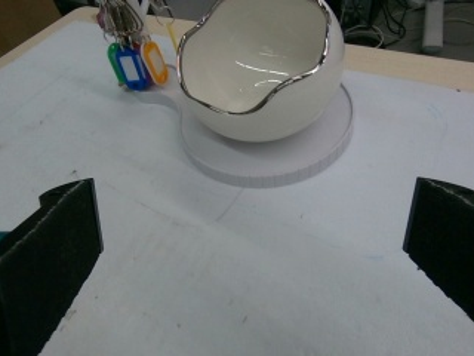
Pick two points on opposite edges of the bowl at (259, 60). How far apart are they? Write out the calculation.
True size ≈ 12.8 cm
Edge pixels: (178, 71), (341, 71)
Size in the image = 341 - 178 = 163 px
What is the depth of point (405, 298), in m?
0.200
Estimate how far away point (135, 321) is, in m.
0.222
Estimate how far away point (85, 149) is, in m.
0.346
